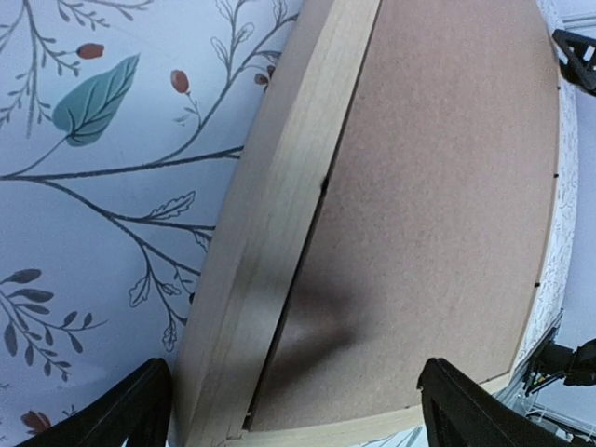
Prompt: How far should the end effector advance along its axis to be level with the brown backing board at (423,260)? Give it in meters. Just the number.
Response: 0.058

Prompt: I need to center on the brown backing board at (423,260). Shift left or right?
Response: right

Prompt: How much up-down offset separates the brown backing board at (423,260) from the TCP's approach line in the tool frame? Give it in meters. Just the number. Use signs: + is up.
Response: 0.008

